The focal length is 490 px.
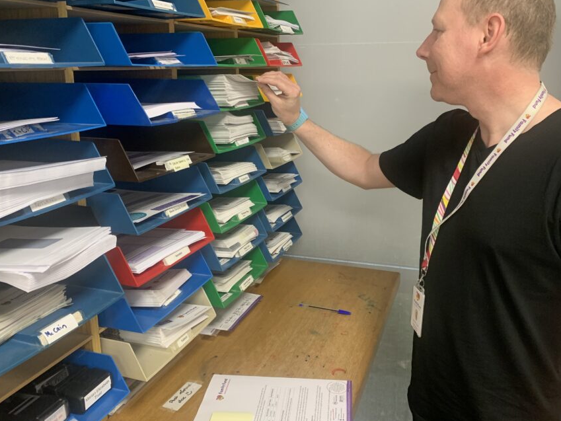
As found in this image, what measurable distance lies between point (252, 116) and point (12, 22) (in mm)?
764

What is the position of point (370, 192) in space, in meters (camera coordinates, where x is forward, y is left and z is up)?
(2.14, -0.40, 0.08)

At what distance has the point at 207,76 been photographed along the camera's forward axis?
1387 mm

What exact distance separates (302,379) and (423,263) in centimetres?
46

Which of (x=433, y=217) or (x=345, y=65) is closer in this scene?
(x=433, y=217)

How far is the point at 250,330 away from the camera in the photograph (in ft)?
5.24

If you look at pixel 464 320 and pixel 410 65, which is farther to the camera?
pixel 410 65

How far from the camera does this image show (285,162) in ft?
6.17

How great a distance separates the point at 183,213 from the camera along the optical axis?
138 cm

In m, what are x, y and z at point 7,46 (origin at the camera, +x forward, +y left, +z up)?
(0.79, 0.44, 0.26)

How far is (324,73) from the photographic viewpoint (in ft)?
6.85

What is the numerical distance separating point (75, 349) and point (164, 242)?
0.32 meters

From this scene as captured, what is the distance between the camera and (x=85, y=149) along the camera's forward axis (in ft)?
3.19

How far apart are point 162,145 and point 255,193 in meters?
0.43

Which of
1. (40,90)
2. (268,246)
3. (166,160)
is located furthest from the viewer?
(268,246)

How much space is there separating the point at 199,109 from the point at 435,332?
818 millimetres

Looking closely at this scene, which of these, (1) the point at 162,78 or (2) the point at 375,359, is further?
(2) the point at 375,359

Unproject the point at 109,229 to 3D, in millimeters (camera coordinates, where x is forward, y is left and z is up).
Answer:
(1011, 349, -39)

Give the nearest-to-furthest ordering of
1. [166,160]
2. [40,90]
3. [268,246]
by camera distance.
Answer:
[40,90] < [166,160] < [268,246]

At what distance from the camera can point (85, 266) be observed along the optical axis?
1.00 meters

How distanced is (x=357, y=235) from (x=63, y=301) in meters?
1.42

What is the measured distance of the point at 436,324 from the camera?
1183 millimetres

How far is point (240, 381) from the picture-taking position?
1326 mm
